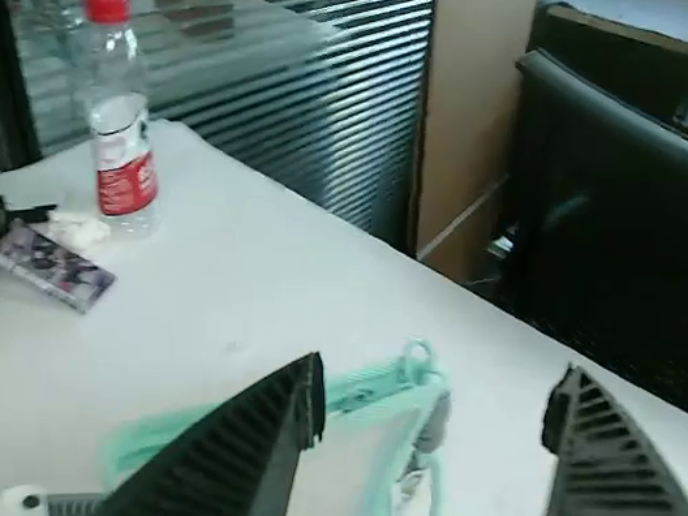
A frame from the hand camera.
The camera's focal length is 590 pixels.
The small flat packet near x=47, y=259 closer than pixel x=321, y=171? yes
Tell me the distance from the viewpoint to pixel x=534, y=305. 73.7 cm
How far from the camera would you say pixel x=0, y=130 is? 65.2 cm
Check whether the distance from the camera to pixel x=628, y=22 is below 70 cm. no
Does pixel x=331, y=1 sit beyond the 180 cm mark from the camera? no
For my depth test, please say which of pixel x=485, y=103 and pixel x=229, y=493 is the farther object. pixel x=485, y=103
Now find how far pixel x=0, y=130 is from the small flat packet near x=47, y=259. 22.4 cm
